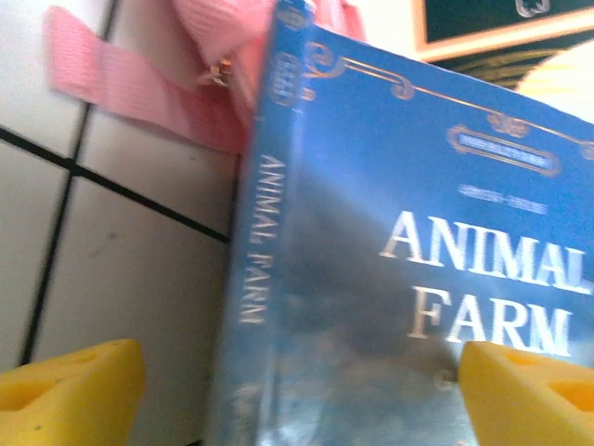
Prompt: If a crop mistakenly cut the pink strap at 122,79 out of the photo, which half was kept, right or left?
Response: Right.

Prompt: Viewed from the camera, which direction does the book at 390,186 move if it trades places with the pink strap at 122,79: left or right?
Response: Left.

